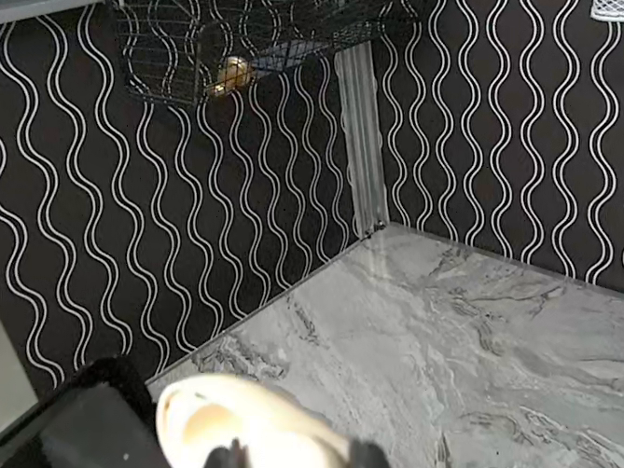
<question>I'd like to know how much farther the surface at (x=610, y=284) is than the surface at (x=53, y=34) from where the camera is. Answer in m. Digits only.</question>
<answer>0.176</answer>
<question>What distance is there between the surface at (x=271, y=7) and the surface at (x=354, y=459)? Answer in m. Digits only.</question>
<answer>0.731</answer>
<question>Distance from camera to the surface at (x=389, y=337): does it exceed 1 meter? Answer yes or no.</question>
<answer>no</answer>
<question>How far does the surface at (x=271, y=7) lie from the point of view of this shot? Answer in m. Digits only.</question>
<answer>0.759</answer>
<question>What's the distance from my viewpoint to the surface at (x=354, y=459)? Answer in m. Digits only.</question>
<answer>0.094</answer>
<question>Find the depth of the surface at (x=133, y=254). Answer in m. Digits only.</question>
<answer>0.713</answer>
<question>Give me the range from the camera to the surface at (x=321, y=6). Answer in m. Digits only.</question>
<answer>0.771</answer>
